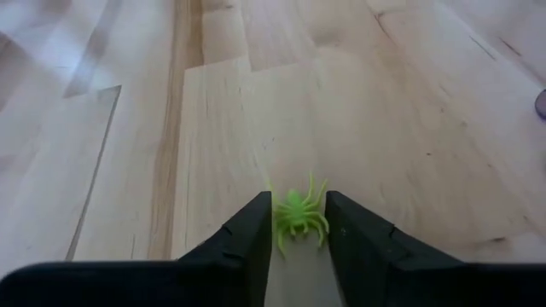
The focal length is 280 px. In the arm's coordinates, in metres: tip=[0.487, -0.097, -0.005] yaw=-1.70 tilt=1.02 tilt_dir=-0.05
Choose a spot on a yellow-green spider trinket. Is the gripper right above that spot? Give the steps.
Yellow-green spider trinket: at (298, 212)
Going straight down, the gripper lands at: (301, 207)
Error right in the image ≈ -0.002 m
Error up in the image ≈ -0.002 m
Image right, in the arm's axes = (cos(yaw), sin(yaw)) = (cos(-1.70), sin(-1.70)) = (-0.129, -0.992)
Image up, in the arm's axes = (-sin(yaw), cos(yaw)) = (0.992, -0.129)
Move = error right · image right + error up · image up = -0.002 · (-0.129, -0.992) + (-0.002) · (0.992, -0.129) = (-0.002, 0.002) m
Goal = tip + move = (0.487, -0.097) + (-0.002, 0.002) = (0.485, -0.095) m
Distance to move = √((-0.002)² + 0.002²) = 0.003 m
Lined up (within 0.02 m)? 0.003 < 0.02, so yes
